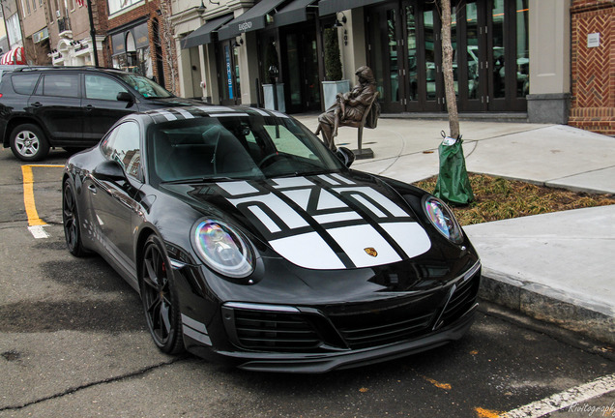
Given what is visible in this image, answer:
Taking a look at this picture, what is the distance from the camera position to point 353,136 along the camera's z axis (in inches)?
492

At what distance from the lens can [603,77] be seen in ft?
33.7

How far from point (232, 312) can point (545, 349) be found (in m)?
1.85

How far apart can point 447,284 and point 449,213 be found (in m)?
0.84

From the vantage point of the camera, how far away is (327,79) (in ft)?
54.3

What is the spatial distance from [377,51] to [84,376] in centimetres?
1355

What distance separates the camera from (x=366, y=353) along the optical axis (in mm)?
3072

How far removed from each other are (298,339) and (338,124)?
7.07m

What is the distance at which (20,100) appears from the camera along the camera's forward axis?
12352 mm

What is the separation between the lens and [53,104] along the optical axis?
40.3 ft

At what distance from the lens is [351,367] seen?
3.06 m

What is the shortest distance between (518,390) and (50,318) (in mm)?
3095

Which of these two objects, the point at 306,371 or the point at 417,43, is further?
the point at 417,43

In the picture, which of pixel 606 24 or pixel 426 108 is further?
pixel 426 108

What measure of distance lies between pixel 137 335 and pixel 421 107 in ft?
37.9

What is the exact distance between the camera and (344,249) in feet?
10.9

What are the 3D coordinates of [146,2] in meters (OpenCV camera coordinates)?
(-6.99, -8.96, 27.22)

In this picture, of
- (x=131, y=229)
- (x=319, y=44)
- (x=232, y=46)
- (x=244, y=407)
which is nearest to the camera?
(x=244, y=407)

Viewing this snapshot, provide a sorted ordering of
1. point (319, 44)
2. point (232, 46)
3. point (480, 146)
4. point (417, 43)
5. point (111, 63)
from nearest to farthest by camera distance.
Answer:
1. point (480, 146)
2. point (417, 43)
3. point (319, 44)
4. point (232, 46)
5. point (111, 63)

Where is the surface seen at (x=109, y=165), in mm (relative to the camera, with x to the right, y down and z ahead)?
(-1418, -308, 4496)

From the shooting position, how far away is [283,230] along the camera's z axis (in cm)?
345

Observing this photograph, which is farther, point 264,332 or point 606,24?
point 606,24

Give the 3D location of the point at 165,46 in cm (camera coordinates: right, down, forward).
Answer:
(-570, -652, 2525)
